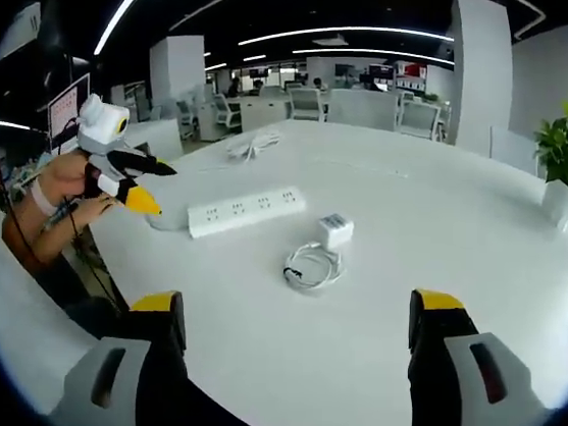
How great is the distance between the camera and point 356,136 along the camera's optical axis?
0.83 m

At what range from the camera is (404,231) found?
0.31 metres

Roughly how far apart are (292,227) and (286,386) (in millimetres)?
238

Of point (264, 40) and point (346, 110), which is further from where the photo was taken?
point (264, 40)

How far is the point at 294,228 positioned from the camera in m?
0.34

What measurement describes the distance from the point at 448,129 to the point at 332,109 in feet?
6.89

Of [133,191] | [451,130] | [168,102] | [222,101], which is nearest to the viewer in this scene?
[133,191]

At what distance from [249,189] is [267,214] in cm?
13.2

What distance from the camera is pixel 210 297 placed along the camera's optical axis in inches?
9.34

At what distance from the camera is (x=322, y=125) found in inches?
40.19

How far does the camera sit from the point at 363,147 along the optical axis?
696 millimetres

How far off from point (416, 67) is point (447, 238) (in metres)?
5.53

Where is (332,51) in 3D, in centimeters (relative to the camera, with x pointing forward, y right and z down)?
(414.7, 115.9, -401.1)

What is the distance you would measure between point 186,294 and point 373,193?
1.278 feet

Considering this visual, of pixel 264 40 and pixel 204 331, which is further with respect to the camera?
pixel 264 40

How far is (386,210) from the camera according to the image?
367 mm

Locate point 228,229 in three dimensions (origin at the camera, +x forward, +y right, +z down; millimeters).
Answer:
(346, -91, 28)

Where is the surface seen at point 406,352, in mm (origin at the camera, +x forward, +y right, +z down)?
(156, 119, 142)

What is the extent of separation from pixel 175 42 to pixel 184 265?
5.16 metres

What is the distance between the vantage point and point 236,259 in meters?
0.29

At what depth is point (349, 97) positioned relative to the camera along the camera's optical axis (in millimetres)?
1180

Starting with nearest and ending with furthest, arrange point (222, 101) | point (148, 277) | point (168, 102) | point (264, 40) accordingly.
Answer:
point (148, 277) → point (222, 101) → point (168, 102) → point (264, 40)

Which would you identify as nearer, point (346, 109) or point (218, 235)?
point (218, 235)
